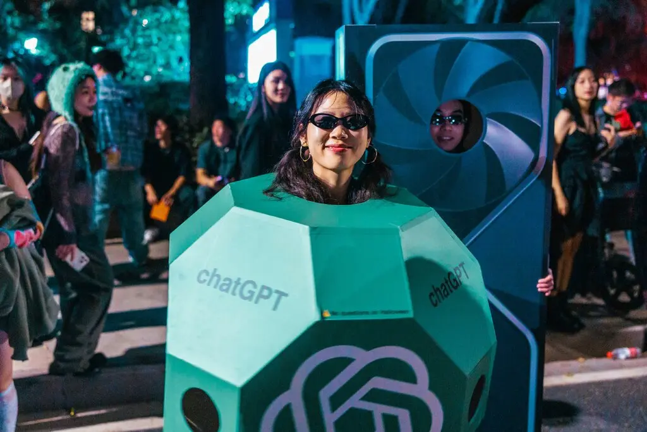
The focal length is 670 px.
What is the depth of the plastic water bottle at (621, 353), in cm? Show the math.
Endpoints: (606, 354), (641, 353)
True size ≈ 25.1 cm
Size in the image = √((641 − 606)² + (354 − 353)²) = 35 px
Depth = focal length × true size / size in the image = 670 × 25.1 / 35 = 480.5 cm
